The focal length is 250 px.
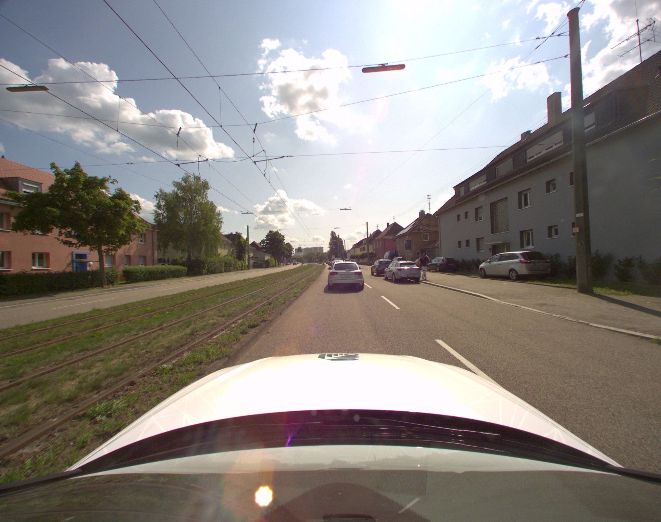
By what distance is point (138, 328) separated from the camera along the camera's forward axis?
559 centimetres

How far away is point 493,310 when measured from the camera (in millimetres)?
7308

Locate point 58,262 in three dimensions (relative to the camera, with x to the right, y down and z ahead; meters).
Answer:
(-24.12, 0.28, 21.55)

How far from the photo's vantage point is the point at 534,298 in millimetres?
8919

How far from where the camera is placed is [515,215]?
17979mm

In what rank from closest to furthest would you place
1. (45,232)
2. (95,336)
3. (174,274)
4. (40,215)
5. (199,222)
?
1. (95,336)
2. (40,215)
3. (45,232)
4. (174,274)
5. (199,222)

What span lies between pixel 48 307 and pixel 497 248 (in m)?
28.4

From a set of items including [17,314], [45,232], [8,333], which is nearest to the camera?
[8,333]

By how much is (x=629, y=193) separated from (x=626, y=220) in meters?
1.15

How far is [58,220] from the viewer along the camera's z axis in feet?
54.0

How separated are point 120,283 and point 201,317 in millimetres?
25079

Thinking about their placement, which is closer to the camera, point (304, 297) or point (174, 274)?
point (304, 297)

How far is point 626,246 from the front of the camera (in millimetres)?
11281

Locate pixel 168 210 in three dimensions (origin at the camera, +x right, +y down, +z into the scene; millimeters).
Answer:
(-24013, -6988, 35730)

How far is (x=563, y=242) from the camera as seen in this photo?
47.1 ft

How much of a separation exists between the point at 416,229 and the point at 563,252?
2620cm

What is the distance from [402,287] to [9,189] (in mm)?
30631

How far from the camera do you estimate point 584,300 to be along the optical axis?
320 inches

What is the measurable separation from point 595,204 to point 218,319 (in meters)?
17.8

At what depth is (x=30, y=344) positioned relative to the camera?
4.78 m

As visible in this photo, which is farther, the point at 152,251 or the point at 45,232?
the point at 152,251

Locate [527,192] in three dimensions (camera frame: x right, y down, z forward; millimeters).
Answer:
(13303, -4581, 17136)

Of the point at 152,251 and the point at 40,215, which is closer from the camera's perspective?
the point at 40,215
